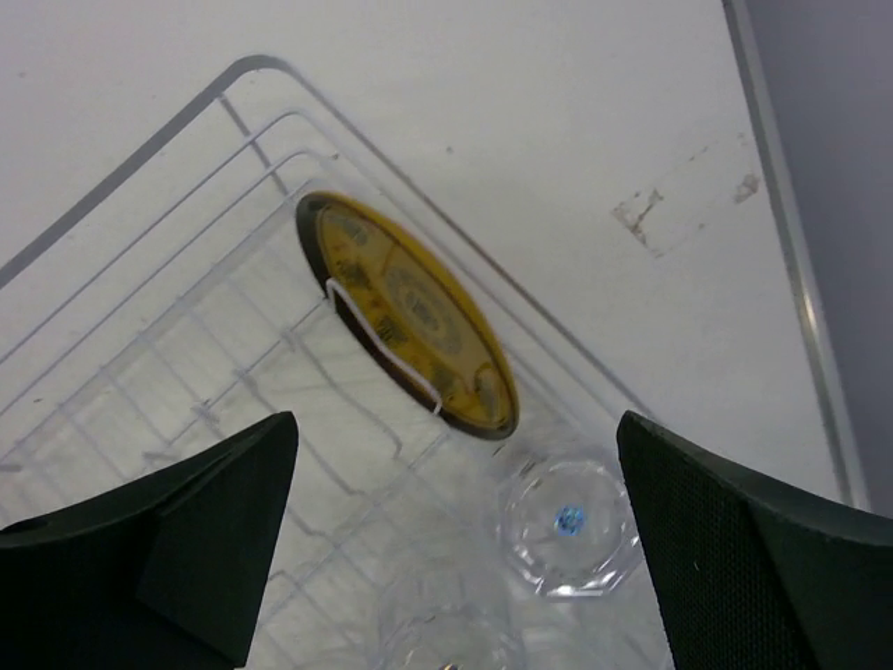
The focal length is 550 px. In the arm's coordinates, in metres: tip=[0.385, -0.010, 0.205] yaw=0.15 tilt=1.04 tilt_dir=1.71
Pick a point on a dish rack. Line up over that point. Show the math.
Dish rack: at (169, 320)
Spot straight below the gripper: (451, 421)
Offset right in the picture ≈ -0.178 m
Offset up in the picture ≈ 0.062 m
Picture right, in the arm's axes = (cos(yaw), sin(yaw)) = (cos(0.15), sin(0.15)) = (0.989, 0.149)
Picture up, in the arm's axes = (-sin(yaw), cos(yaw)) = (-0.149, 0.989)
Move = offset right · picture right + offset up · picture up = -0.178 · (0.989, 0.149) + 0.062 · (-0.149, 0.989) = (-0.185, 0.035) m
New position = tip + move = (0.385, -0.010) + (-0.185, 0.035) = (0.200, 0.025) m
Length of the move = √((-0.185)² + 0.035²) = 0.188 m
Lined up to begin with (within 0.02 m)? 0.188 ≥ 0.02, so no
